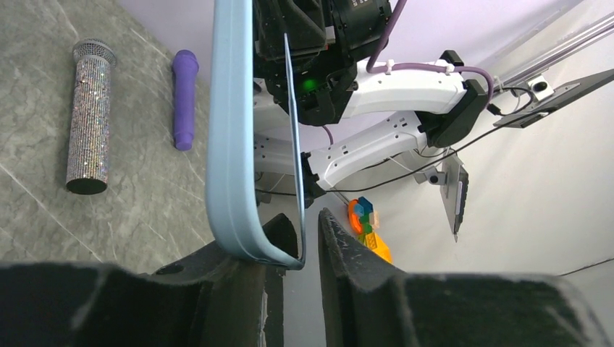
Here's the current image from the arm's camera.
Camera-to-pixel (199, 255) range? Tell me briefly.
3.4 inches from the camera.
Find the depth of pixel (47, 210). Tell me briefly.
About 12.4 inches from the camera.
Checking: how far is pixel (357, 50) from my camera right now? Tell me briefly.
12.2 inches.
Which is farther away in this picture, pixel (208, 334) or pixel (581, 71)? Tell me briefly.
It's pixel (581, 71).
